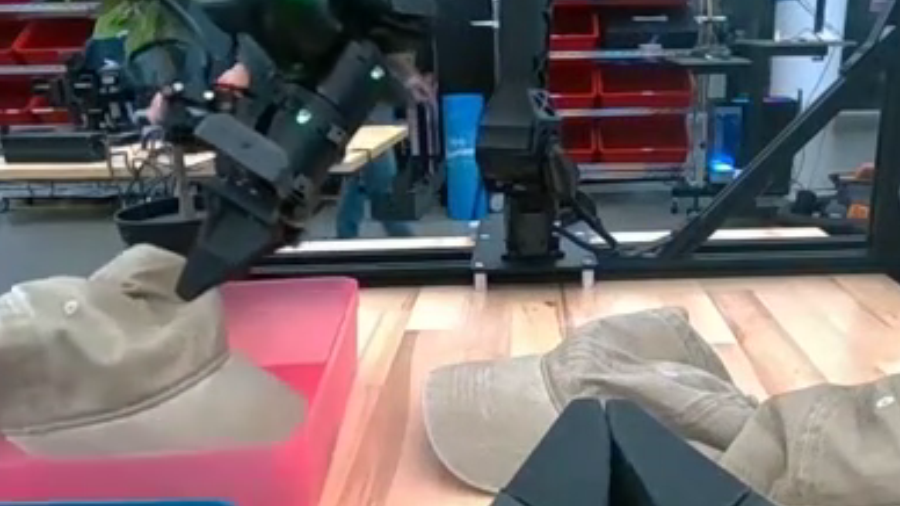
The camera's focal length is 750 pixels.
the bin located at (316, 442) sideways correction: 12.7 cm to the left.
